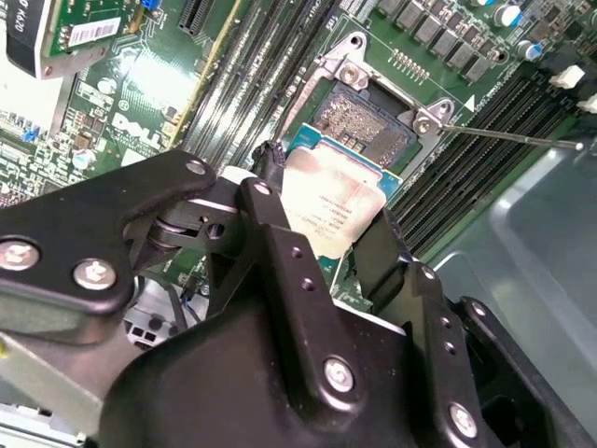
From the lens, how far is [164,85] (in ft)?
0.608

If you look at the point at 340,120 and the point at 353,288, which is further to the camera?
the point at 353,288

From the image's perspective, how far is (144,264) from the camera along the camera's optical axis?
0.324 ft

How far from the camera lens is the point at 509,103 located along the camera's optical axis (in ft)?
0.608

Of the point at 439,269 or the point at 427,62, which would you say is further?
the point at 439,269

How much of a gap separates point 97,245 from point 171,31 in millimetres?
142

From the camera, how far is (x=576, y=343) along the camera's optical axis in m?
0.145

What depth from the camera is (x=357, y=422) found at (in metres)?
0.064

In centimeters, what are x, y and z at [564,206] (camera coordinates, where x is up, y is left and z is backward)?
(0.7, -13.2, -18.1)

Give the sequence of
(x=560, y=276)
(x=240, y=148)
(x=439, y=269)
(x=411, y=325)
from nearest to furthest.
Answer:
1. (x=411, y=325)
2. (x=560, y=276)
3. (x=240, y=148)
4. (x=439, y=269)

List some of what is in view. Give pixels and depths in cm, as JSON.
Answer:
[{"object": "thin metal lever", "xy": [508, 135], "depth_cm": 14.9}, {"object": "cpu", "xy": [335, 208], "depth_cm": 15.1}]

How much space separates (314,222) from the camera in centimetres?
15.3

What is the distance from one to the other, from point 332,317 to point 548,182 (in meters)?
0.181

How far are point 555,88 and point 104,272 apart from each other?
0.647 ft

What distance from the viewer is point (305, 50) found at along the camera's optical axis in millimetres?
174

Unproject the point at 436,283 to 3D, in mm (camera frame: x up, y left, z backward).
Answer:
(-20, -45, -121)

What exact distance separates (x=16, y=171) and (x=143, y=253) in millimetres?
171

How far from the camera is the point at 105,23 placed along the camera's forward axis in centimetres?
13.4
